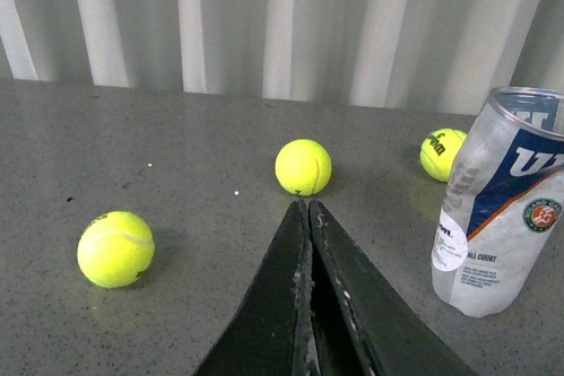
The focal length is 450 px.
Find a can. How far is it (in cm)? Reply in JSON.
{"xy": [521, 165], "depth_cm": 32.3}
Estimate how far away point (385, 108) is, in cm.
75.3
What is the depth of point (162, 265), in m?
0.441
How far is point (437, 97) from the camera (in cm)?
76.9
